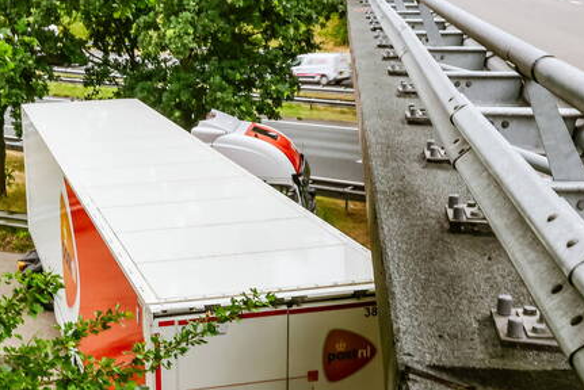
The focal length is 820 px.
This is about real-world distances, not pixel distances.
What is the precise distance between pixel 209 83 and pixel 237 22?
1.90 meters

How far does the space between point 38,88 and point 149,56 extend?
16.1m

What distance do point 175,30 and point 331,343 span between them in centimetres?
1525

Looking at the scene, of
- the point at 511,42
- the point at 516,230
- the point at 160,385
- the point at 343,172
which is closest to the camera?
the point at 516,230

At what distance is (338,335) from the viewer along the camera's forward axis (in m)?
6.87

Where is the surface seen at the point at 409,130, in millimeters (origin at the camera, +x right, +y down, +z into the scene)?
(889, -489, 6693)

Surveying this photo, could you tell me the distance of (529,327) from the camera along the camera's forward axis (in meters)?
3.23

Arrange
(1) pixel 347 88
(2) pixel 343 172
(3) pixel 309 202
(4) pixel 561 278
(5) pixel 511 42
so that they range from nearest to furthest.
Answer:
(4) pixel 561 278 < (5) pixel 511 42 < (3) pixel 309 202 < (2) pixel 343 172 < (1) pixel 347 88

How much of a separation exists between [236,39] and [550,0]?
8473 mm

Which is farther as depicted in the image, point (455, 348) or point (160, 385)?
point (160, 385)

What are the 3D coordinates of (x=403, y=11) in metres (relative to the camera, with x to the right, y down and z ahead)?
(1.45, -2.47, 11.79)

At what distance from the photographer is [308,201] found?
67.5 ft

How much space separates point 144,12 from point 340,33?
3583 cm

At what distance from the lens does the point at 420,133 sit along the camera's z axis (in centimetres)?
658

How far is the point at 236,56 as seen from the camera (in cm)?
2255

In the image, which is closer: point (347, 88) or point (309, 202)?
point (309, 202)

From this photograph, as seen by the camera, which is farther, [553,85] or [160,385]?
[160,385]

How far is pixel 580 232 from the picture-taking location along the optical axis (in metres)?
2.02

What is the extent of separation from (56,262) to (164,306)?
8198 mm

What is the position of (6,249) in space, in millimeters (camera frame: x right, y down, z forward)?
(-7569, 1431, 21011)

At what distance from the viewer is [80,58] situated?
69.5 ft

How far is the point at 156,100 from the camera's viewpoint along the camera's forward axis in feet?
71.8

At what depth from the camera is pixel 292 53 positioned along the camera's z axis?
23.2m
